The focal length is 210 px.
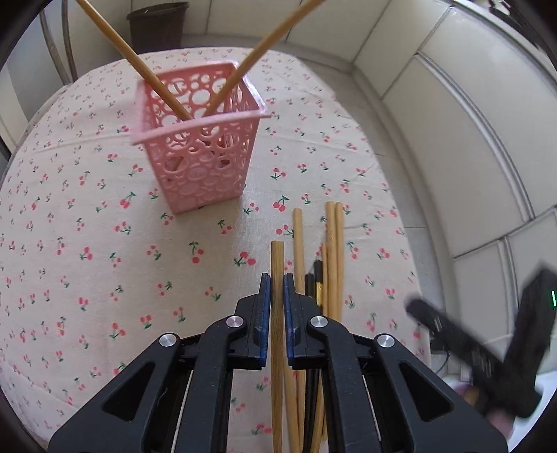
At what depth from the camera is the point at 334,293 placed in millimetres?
177

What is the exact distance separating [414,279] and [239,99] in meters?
0.26

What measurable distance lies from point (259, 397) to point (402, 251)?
21.7 centimetres

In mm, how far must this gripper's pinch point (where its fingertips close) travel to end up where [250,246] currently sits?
59

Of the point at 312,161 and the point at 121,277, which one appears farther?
the point at 312,161

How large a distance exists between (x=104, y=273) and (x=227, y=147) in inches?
5.74

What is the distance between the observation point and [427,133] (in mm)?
567

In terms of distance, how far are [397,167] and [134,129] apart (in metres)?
0.85

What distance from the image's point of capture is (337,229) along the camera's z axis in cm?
20.8

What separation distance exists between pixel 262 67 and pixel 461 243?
0.69 metres

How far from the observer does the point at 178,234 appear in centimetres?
16.7

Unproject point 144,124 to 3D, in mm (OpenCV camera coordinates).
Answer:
(-74, -57, 91)

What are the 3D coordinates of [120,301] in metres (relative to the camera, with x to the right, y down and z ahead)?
(-0.129, 0.060, 0.131)

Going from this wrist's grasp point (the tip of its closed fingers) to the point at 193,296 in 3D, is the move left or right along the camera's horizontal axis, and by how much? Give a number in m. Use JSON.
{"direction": "left", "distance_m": 0.066}

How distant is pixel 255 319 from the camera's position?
8.0 cm

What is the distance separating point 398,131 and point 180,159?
900mm

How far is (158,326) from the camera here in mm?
135

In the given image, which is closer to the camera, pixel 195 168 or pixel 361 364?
pixel 361 364

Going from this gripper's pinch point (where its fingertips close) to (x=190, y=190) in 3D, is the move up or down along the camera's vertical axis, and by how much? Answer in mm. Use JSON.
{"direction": "up", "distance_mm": 63}

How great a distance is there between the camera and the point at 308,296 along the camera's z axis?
6.91 inches

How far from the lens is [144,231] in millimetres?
160

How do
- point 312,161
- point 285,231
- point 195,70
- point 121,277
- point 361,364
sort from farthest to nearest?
point 312,161 > point 285,231 > point 121,277 > point 195,70 > point 361,364

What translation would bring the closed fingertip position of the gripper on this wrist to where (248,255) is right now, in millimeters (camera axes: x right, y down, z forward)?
(-25, -11, 47)

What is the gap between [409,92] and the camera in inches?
23.55

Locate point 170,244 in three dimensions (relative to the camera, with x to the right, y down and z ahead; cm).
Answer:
(-9.0, 1.4, 16.3)

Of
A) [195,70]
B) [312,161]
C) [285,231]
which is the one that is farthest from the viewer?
[312,161]
